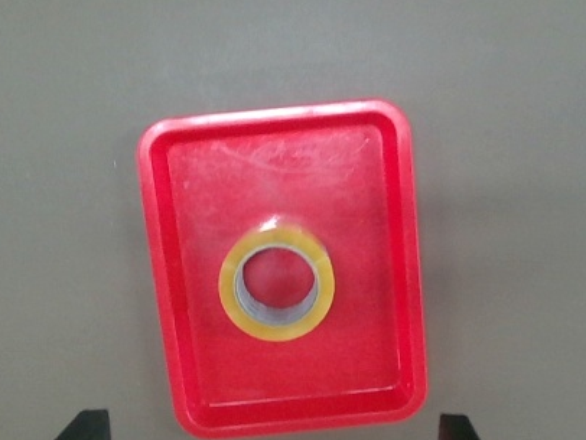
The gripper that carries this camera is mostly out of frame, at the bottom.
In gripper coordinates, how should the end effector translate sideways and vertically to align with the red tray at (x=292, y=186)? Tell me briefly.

Go 10mm to the left and 50mm up.

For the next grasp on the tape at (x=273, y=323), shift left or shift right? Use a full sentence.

Horizontally, the tape at (x=273, y=323) is offset from the gripper to the left.

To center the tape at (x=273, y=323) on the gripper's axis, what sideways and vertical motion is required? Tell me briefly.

Move 28mm to the left and 82mm down.

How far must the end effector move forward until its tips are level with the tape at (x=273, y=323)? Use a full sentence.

The approach-axis offset between the TCP and the tape at (x=273, y=323) is 377mm.

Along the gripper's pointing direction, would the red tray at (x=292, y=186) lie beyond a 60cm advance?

nope

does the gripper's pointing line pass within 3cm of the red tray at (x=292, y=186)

nope

